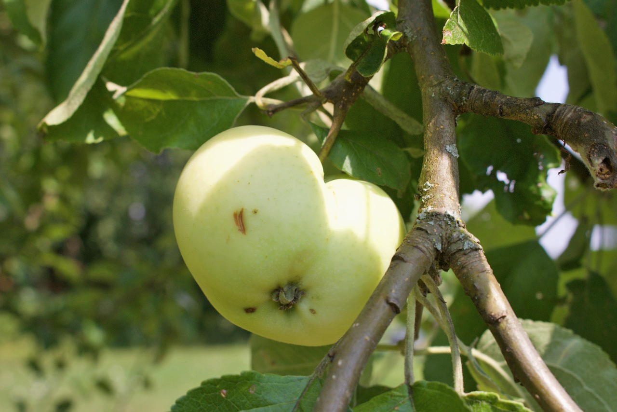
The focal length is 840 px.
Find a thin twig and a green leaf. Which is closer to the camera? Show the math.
Thin twig: pixel (447, 332), depth ≈ 24.3 cm
Green leaf: pixel (179, 108), depth ≈ 30.6 cm
Comparison: 24.3 < 30.6
Closer: thin twig
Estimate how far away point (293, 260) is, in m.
0.253
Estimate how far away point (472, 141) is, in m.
0.328
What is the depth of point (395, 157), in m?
0.289
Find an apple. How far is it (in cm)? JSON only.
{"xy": [281, 235], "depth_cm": 24.8}
